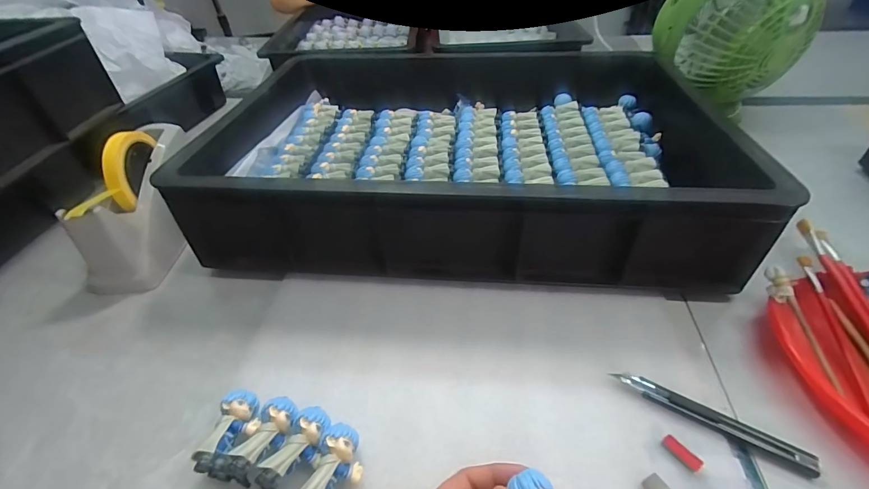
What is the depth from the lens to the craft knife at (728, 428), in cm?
31.3
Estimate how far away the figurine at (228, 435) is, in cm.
30.9
